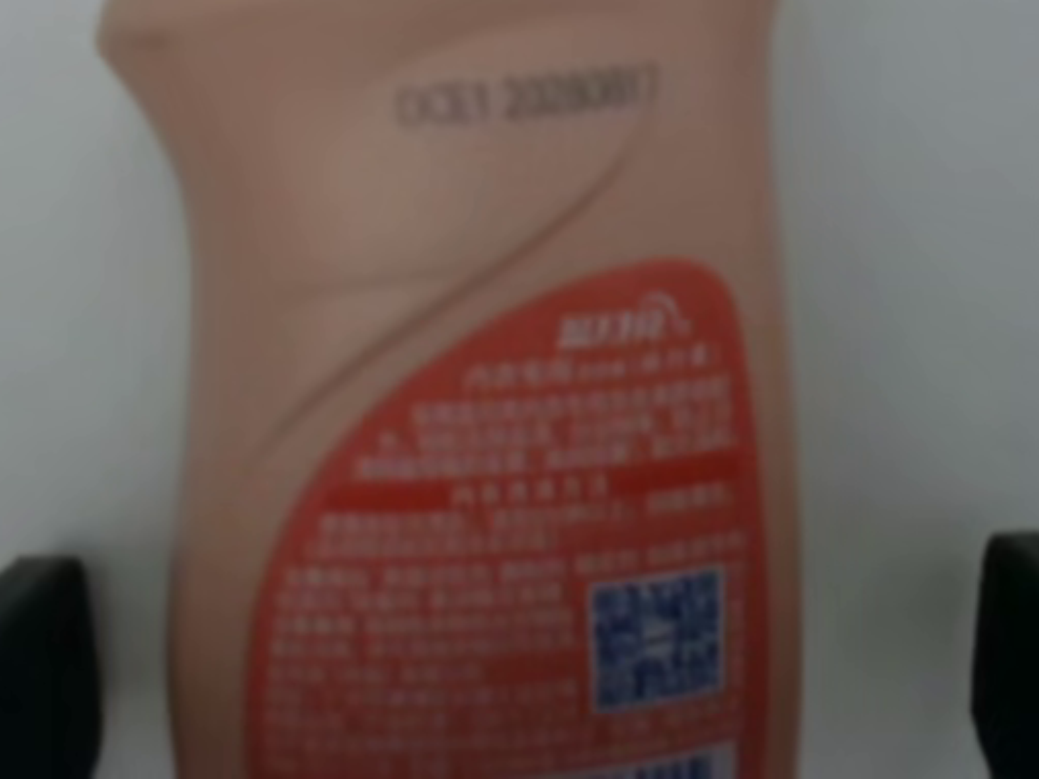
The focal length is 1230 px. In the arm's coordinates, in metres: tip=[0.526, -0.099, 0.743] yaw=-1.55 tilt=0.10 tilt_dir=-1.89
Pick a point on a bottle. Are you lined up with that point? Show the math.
Bottle: at (441, 46)
Going straight down, the gripper lands at: (537, 612)
Error right in the image ≈ -0.009 m
Error up in the image ≈ 0.057 m
Image right, in the arm's axes = (cos(yaw), sin(yaw)) = (cos(-1.55), sin(-1.55)) = (0.021, -1.000)
Image up, in the arm's axes = (-sin(yaw), cos(yaw)) = (1.000, 0.021)
Move = error right * image right + error up * image up = -0.009 * (0.021, -1.000) + 0.057 * (1.000, 0.021) = (0.057, 0.010) m
Target = tip + move = (0.526, -0.099) + (0.057, 0.010) = (0.583, -0.089) m
Length of the move = sqrt(0.057^2 + 0.010^2) = 0.058 m
Lined up (within 0.02 m)? 0.058 >= 0.02, so no
